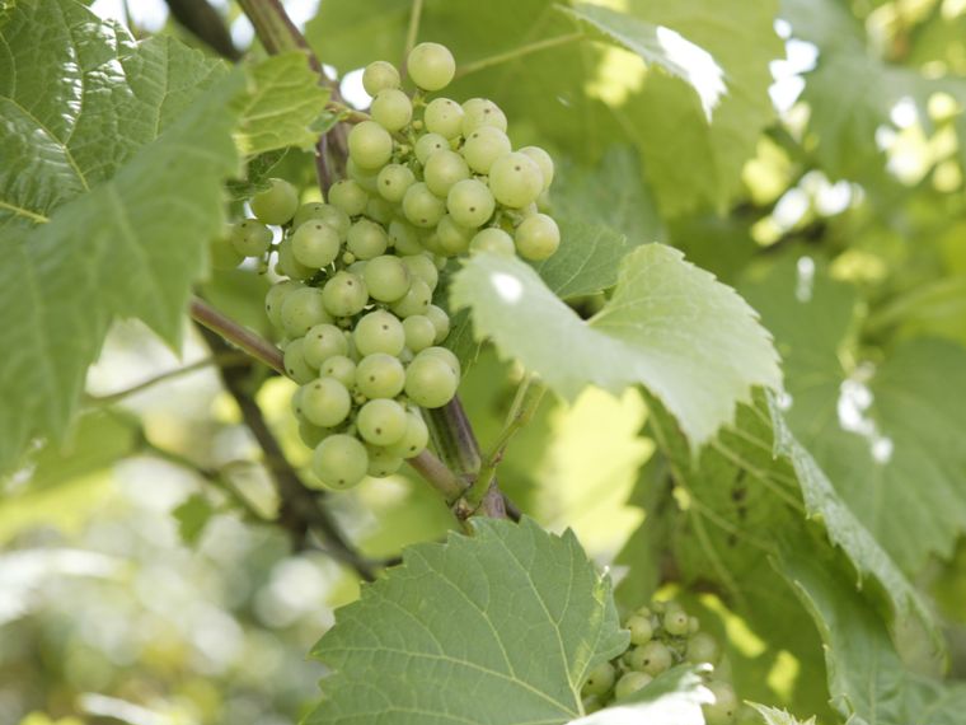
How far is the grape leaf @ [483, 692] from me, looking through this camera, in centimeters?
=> 43.4 cm
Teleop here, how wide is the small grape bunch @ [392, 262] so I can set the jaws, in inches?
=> 2.7 in
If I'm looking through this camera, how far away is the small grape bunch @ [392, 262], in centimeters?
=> 43.6 cm
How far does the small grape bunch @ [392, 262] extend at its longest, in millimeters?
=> 101 mm
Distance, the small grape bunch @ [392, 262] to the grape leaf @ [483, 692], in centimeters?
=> 10.1 cm
